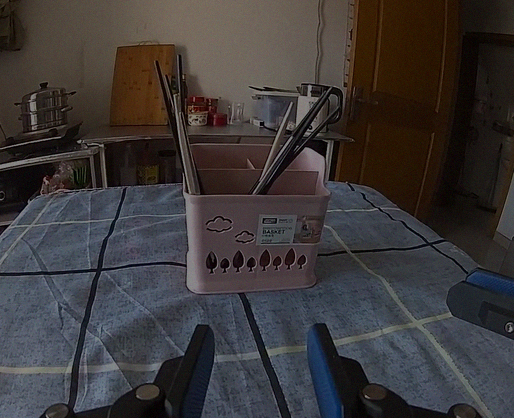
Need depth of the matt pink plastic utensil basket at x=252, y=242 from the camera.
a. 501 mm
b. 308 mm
b.
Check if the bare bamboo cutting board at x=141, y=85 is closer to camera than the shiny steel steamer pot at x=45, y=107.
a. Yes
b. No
b.
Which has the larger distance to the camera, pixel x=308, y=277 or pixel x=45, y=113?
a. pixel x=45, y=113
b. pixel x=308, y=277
a.
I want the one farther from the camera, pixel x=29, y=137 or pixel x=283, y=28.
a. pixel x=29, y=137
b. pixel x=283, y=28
b.
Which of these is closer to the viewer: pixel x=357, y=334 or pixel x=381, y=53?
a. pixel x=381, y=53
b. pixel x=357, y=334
b.
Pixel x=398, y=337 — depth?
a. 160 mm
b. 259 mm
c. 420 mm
b.
